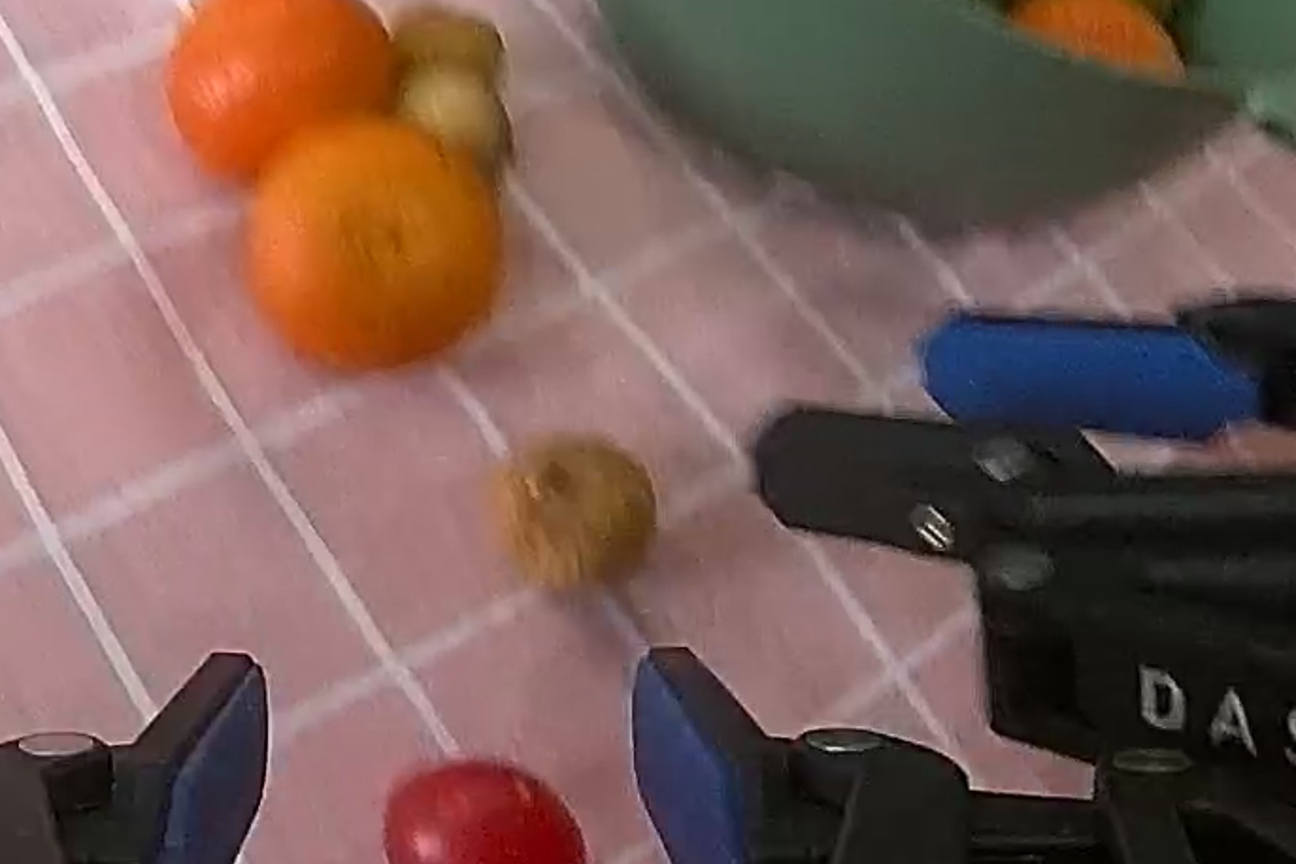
the cherry tomato at [478, 838] distance from viewpoint = 190 millimeters
the orange at [372, 251]_width = 43 millimeters
the small brown fruit at [572, 498] camera depth = 223 millimeters
d(the small brown fruit at [572, 498], the cherry tomato at [478, 838]) = 58 millimeters
the small brown fruit at [572, 498] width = 26 millimeters
